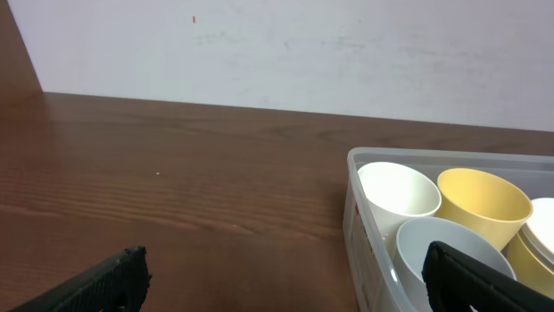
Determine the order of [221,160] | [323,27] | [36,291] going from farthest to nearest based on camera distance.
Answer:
[323,27]
[221,160]
[36,291]

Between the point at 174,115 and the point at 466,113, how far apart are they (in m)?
0.582

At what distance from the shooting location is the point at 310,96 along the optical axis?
0.580 m

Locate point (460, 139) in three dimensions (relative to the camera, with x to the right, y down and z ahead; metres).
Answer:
(0.350, -0.032, 0.545)

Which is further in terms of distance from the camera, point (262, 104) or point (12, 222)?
point (262, 104)

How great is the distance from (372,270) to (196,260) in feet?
0.565

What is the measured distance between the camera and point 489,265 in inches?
8.11

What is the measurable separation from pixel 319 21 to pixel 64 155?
46.4 centimetres

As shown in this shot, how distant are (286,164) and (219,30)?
0.281m

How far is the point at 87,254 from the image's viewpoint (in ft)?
0.948

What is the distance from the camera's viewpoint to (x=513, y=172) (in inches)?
11.98

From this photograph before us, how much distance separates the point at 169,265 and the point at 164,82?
0.421 meters

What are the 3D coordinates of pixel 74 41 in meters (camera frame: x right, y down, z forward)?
(-0.395, -0.223, 0.564)

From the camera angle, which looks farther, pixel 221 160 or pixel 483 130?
pixel 483 130

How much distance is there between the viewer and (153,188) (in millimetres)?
380

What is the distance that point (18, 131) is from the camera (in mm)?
483

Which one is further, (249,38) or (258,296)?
(249,38)

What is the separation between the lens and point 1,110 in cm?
54.5

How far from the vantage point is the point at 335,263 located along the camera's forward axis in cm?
29.5

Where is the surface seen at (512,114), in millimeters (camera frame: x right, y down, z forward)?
(476, -83, 573)

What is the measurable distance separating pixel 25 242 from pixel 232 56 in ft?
1.358

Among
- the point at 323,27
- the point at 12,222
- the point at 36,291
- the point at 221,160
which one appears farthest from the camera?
the point at 323,27

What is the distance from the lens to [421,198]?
10.75 inches
